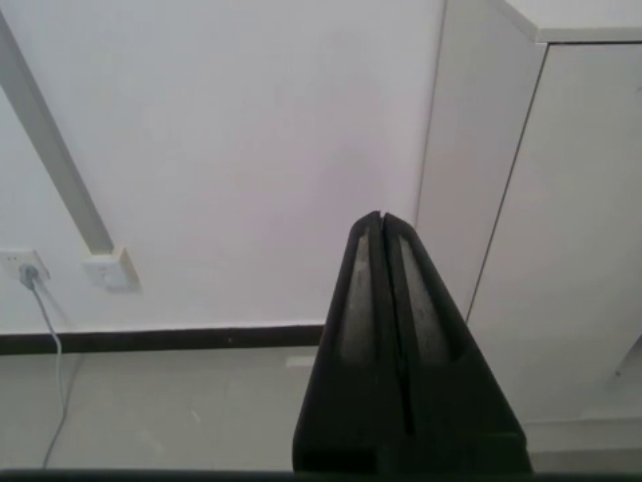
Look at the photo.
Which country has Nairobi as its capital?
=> Kenya
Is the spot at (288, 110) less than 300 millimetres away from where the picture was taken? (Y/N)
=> N.
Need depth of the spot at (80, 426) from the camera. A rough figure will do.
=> 718 millimetres, roughly.
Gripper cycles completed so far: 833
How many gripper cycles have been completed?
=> 833 gripper cycles have been completed so far.
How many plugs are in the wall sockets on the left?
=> one plug
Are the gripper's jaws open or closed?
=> closed
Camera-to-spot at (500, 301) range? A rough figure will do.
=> Around 396 millimetres.
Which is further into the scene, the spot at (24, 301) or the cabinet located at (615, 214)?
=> The spot at (24, 301) is more distant.
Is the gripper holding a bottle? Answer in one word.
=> No
